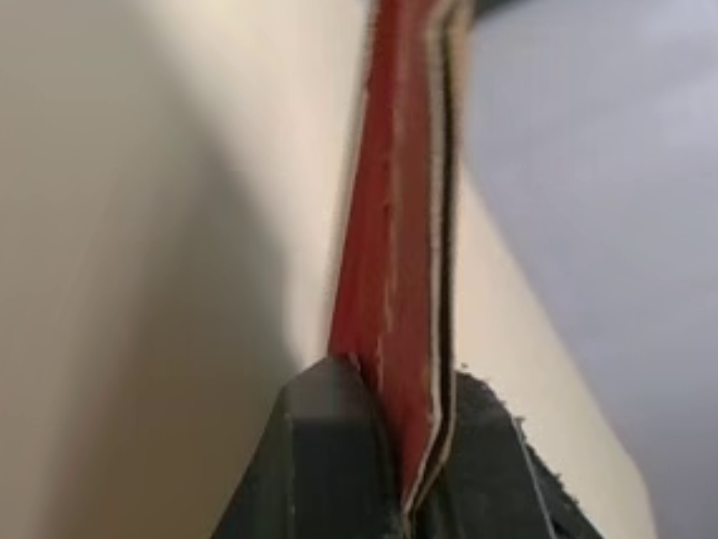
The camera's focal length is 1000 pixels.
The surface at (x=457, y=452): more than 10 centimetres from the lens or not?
No
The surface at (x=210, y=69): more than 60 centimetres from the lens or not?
No
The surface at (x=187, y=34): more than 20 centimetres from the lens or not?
Yes
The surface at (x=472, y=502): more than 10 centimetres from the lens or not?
No
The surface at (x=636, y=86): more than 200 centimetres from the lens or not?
No
